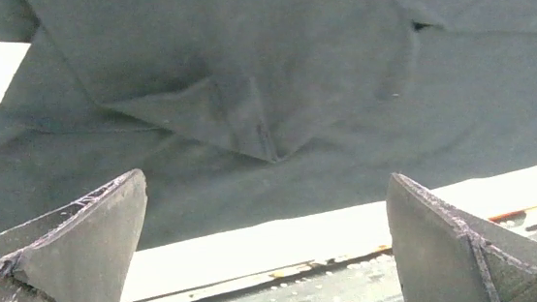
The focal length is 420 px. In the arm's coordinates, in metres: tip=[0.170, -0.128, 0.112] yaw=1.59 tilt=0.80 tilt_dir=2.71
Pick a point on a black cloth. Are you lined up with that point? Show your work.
Black cloth: at (234, 70)
Where the gripper would land, going straight down: (191, 130)
Offset right in the image ~ 0.027 m
Offset up in the image ~ 0.034 m
Image right, in the arm's axes = (cos(yaw), sin(yaw)) = (cos(1.59), sin(1.59)) = (-0.019, 1.000)
Image up, in the arm's axes = (-sin(yaw), cos(yaw)) = (-1.000, -0.019)
Move = offset right * image right + offset up * image up = 0.027 * (-0.019, 1.000) + 0.034 * (-1.000, -0.019) = (-0.035, 0.026) m
Target = tip + move = (0.170, -0.128) + (-0.035, 0.026) = (0.135, -0.102) m
Length of the move = sqrt((-0.035)**2 + 0.026**2) = 0.044 m
Lined up (within 0.02 m)? 0.044 >= 0.02, so no
